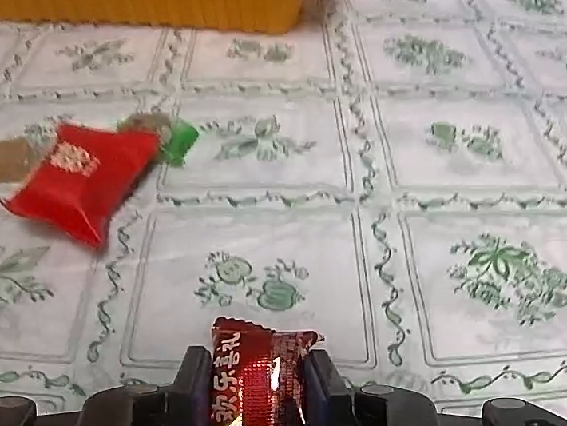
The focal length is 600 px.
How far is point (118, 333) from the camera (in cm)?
20.1
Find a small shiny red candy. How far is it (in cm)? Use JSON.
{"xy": [91, 170], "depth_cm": 23.1}
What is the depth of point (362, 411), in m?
0.096
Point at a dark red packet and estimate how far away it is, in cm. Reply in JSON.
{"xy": [255, 391], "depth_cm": 12.7}
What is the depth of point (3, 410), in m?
0.084
